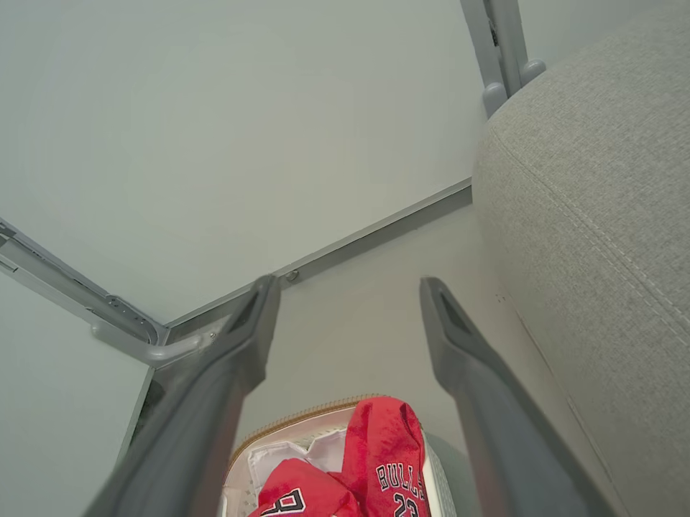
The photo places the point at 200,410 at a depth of 6.8 cm.
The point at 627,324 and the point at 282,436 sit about 42.5 cm from each other.
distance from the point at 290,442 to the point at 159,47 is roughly 61.5 cm
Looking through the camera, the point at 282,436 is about 48.0 cm away.
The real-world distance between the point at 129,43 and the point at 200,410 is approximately 64.4 cm.
